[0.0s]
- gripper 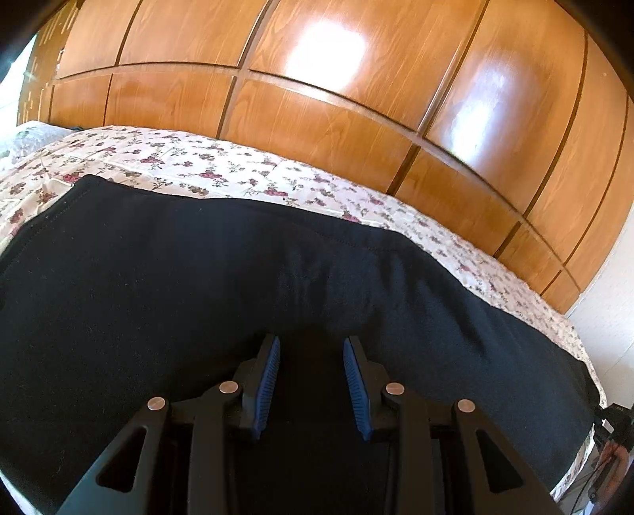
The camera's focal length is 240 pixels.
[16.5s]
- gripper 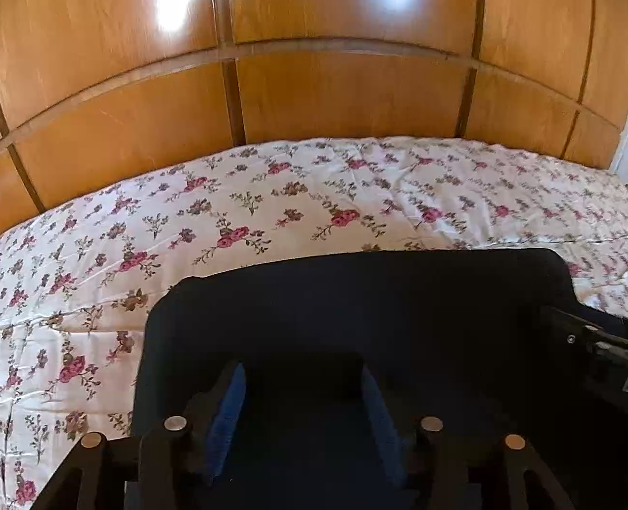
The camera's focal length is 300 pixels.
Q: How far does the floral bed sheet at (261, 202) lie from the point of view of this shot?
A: ~28.7 cm
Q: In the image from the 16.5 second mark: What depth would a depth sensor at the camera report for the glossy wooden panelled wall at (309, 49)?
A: ~33.1 cm
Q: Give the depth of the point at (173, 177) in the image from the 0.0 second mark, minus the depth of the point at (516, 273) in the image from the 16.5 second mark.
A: 7.3 cm
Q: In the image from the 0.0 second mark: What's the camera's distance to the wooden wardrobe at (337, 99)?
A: ~37.5 cm
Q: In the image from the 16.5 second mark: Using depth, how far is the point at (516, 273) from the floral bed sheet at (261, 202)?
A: ~23.1 cm
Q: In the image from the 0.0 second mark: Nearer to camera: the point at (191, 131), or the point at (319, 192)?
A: the point at (319, 192)
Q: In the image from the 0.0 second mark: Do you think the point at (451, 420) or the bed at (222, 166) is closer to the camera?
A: the point at (451, 420)
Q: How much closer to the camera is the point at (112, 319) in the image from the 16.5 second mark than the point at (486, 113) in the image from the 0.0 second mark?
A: 13.9 cm
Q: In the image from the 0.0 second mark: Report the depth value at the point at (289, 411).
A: ~9.8 cm
